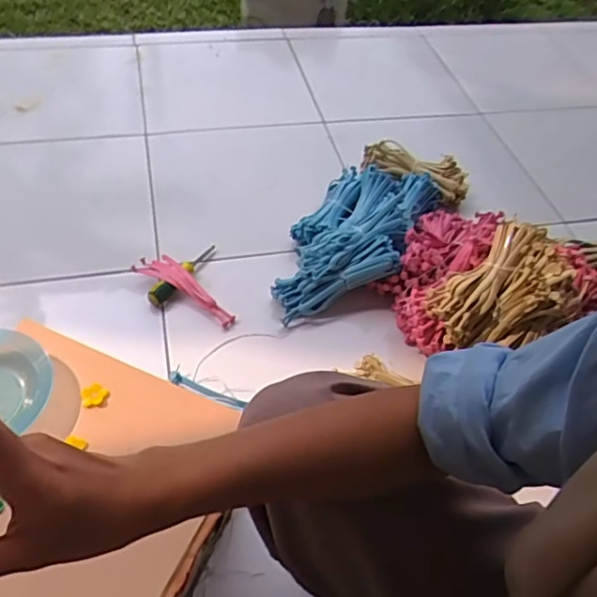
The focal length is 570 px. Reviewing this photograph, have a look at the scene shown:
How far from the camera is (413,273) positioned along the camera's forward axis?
887 mm

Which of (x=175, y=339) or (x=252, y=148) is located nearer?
(x=175, y=339)

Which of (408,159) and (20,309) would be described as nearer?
(20,309)

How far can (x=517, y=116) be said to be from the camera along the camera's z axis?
51.80 inches

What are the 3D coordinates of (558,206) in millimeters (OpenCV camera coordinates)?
(660, -233, 1450)

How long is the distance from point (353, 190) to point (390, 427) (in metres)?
0.707

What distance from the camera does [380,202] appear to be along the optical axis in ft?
3.117

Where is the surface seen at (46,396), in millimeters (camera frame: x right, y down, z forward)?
(-230, 89, 520)

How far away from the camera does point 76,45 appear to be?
4.356 ft

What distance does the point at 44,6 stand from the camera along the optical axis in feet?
6.245

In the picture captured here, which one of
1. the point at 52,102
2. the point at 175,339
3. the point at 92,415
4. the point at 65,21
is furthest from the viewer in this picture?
the point at 65,21

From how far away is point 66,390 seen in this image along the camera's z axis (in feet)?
1.745

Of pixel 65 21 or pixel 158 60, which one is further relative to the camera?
pixel 65 21

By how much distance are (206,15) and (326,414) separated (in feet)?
6.602

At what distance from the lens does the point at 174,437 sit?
521 millimetres

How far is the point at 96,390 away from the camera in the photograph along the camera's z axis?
53.7 cm

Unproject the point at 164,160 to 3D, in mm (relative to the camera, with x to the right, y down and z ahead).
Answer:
(-294, -304, 1252)

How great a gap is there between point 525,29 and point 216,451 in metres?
1.621

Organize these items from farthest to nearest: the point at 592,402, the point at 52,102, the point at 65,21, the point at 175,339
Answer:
the point at 65,21 → the point at 52,102 → the point at 175,339 → the point at 592,402

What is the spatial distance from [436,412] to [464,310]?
0.443 m

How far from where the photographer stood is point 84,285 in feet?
2.949

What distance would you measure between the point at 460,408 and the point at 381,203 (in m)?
0.651

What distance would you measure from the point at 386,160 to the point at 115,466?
0.910 meters
